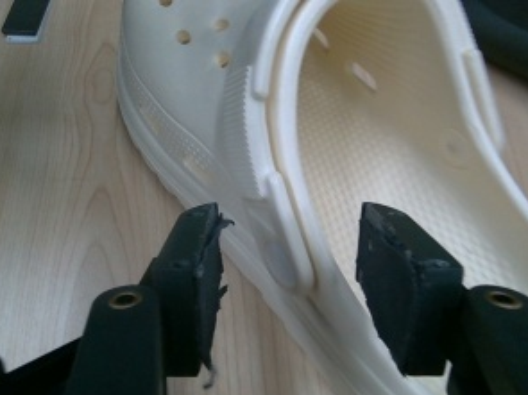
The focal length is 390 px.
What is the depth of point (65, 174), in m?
0.195
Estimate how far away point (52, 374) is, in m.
0.064
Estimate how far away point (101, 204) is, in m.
0.188
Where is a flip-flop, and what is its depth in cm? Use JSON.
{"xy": [308, 145], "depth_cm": 20.1}
